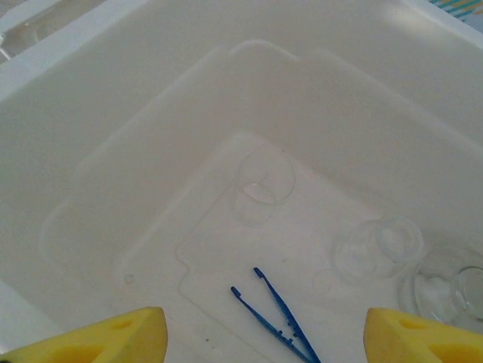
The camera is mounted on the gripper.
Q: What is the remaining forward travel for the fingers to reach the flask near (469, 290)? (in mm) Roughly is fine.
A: Still 115 mm.
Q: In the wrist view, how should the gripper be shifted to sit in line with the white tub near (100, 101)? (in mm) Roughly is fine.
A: About 81 mm to the left and 46 mm up.
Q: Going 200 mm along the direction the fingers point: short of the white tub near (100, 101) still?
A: no
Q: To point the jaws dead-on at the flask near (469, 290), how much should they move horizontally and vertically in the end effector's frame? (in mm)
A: The sideways and vertical offset from the gripper's axis to the flask near (469, 290) is 148 mm to the right and 88 mm down.
